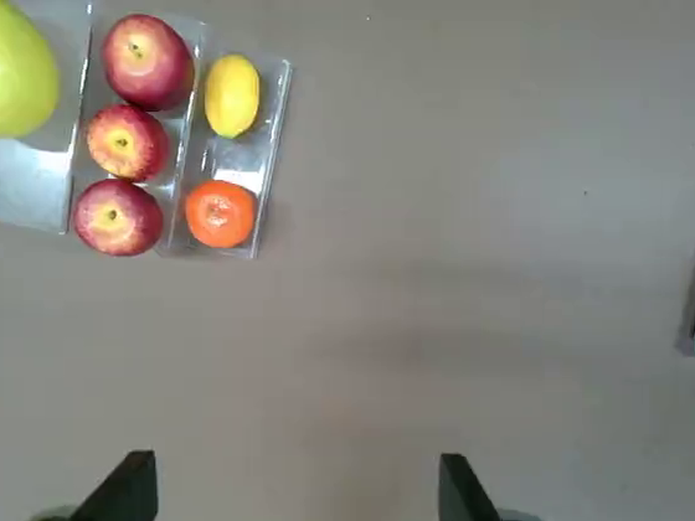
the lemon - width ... 55 mm
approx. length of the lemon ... 82 mm
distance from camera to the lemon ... 492 mm
